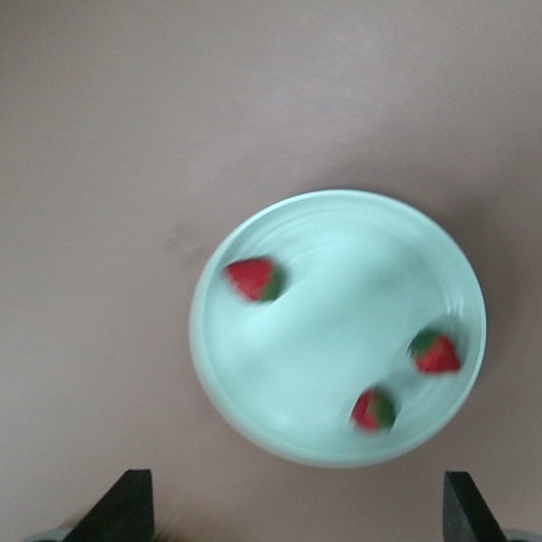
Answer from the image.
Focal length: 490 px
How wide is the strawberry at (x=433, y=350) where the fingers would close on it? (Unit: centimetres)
approximately 3.0 centimetres
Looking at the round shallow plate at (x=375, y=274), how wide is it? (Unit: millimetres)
approximately 199 millimetres
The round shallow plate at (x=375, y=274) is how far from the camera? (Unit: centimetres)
approximately 34.5 centimetres
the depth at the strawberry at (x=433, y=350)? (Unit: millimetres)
approximately 338 millimetres
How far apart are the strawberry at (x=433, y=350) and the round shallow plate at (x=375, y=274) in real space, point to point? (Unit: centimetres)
approximately 6.6 centimetres
